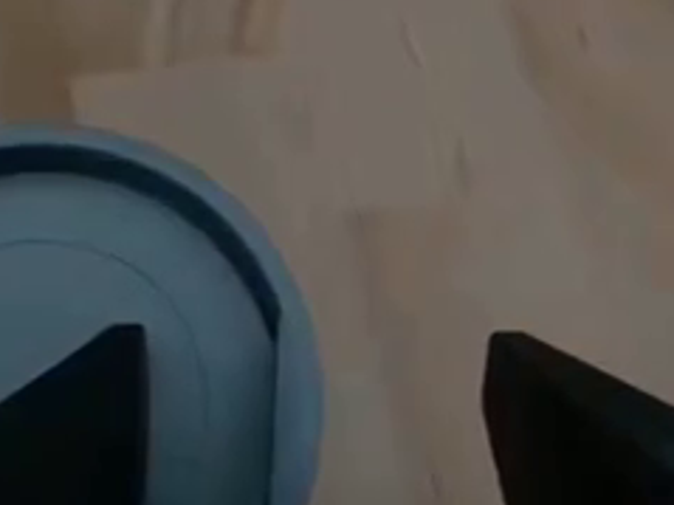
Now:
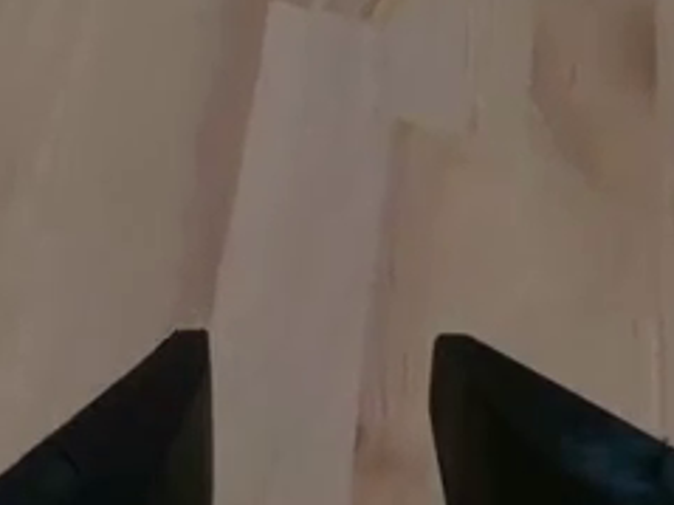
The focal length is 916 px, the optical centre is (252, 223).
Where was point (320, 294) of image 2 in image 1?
out of view
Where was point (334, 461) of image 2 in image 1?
out of view
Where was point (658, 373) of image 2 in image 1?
out of view
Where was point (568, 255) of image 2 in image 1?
out of view
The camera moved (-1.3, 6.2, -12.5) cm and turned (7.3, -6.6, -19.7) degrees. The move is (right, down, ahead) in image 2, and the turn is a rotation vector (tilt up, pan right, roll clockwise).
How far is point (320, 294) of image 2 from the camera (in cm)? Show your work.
In image 1: out of view, so can't triangulate
Depth by eye ≈ 27.1 cm
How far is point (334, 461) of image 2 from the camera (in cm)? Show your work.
In image 1: out of view, so can't triangulate
Depth by eye ≈ 25.5 cm
